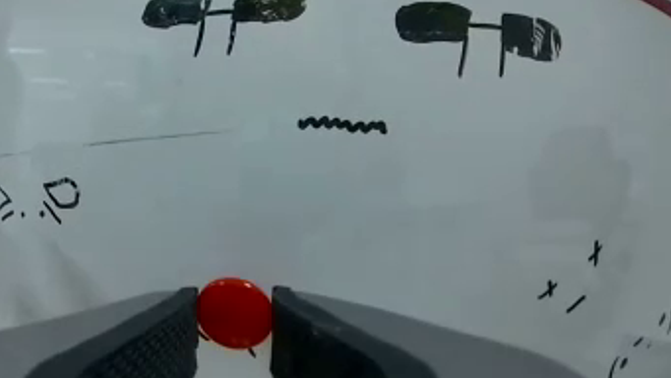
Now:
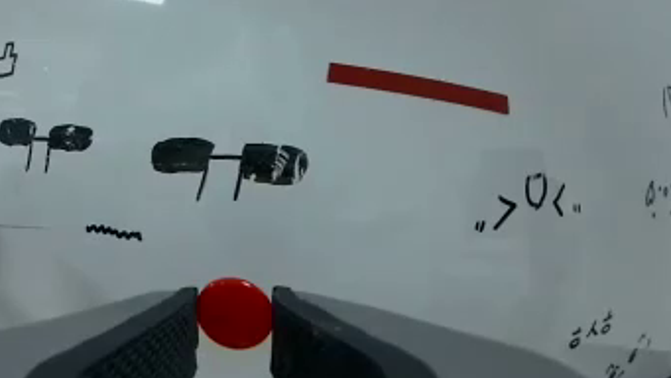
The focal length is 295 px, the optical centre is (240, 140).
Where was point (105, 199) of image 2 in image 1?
[330, 81]
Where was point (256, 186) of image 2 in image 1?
[520, 60]
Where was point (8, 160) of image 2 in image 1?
[163, 46]
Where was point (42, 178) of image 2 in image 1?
[222, 62]
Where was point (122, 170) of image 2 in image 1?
[356, 41]
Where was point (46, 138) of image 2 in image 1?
[229, 11]
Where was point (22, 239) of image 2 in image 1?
[181, 153]
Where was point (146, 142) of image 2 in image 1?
[386, 7]
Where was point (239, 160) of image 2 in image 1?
[499, 30]
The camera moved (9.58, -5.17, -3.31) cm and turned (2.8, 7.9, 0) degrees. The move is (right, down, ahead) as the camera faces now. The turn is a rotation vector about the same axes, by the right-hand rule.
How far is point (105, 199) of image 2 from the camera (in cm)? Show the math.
Match in image 1: (330, 81)
Lens distortion: too large to triangulate
Depth by eye: about 15.6 cm
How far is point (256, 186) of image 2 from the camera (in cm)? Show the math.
Match in image 1: (520, 60)
Lens distortion: too large to triangulate
Depth by eye: about 14.6 cm
